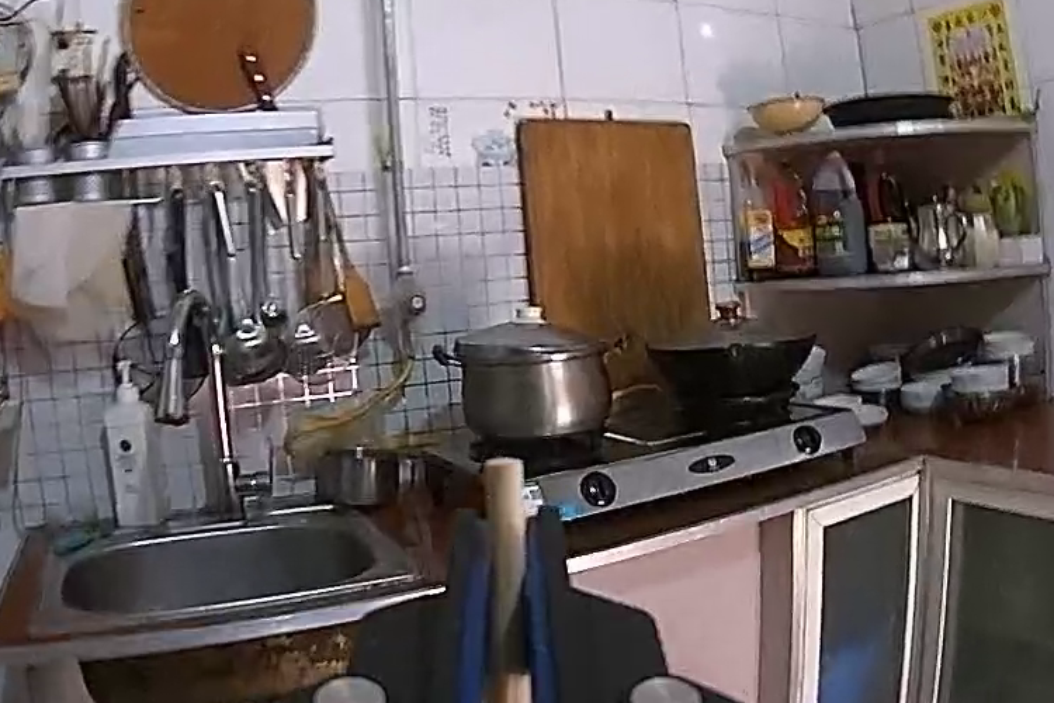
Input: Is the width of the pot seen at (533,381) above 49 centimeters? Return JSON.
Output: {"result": false}
